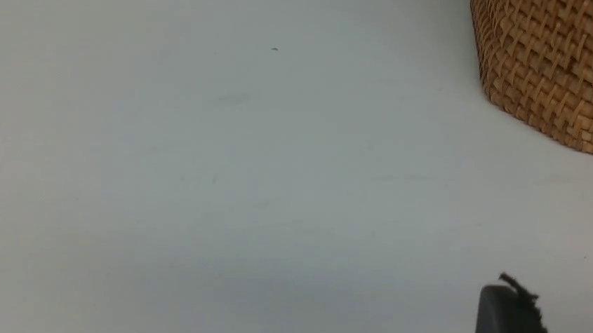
depth from camera for the point at (141, 164)
In cm, please.
Answer:
29.5 centimetres
Give me the depth of the point at (348, 31). In cm, please.
Answer:
37.9 centimetres
Find which of the point at (189, 22) and the point at (140, 151) lies farther from the camera.
Answer:
the point at (189, 22)
What distance separates the point at (244, 41) from the camera? In cm, please.
Answer:
36.9 centimetres
